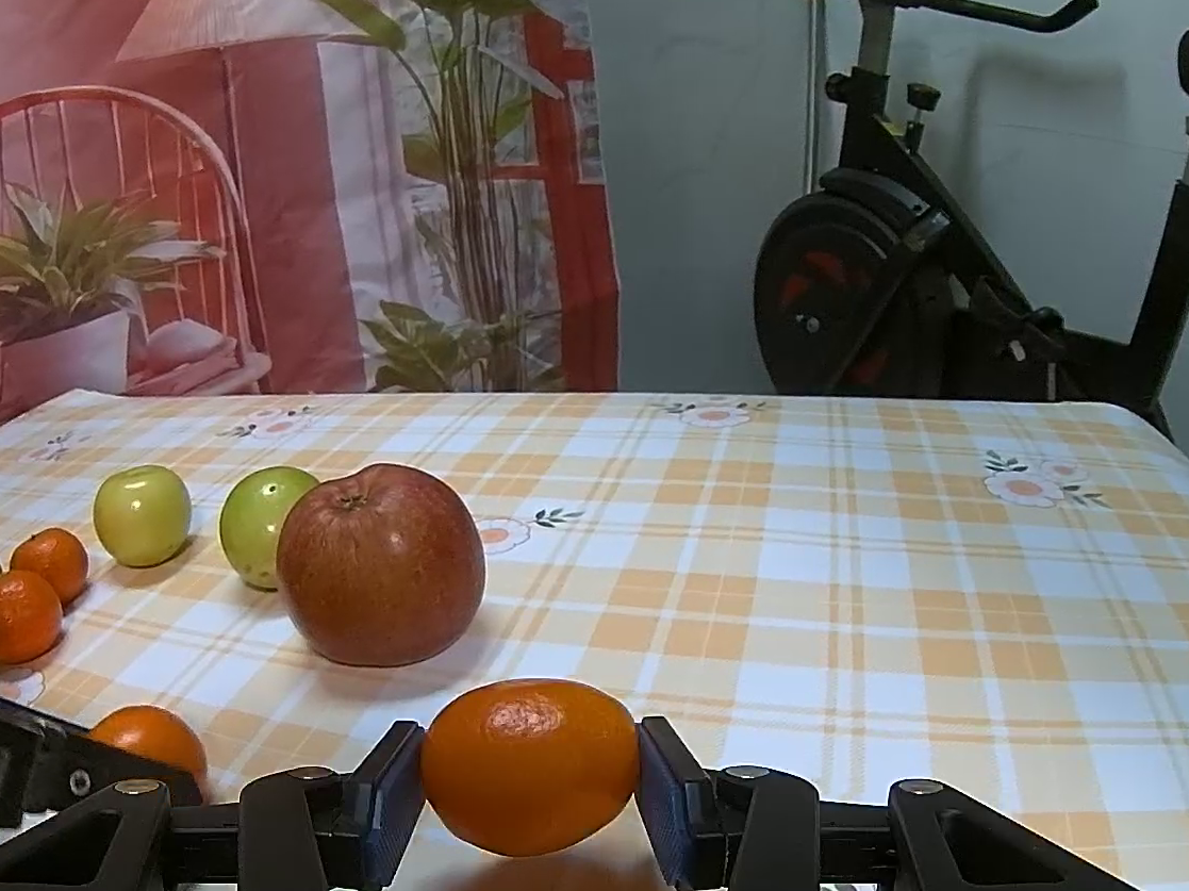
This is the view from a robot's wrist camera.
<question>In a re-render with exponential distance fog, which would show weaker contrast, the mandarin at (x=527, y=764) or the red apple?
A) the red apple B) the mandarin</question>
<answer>A) the red apple</answer>
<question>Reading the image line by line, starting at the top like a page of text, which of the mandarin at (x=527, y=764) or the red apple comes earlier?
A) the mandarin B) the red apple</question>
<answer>B) the red apple</answer>
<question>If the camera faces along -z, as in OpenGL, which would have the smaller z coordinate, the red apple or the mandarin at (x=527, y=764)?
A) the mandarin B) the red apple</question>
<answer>B) the red apple</answer>
